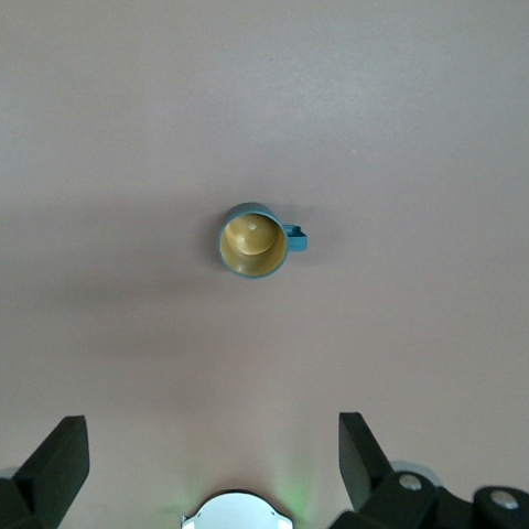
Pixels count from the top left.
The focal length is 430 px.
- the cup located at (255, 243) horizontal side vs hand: Right.
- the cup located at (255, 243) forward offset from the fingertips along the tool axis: 429 mm.
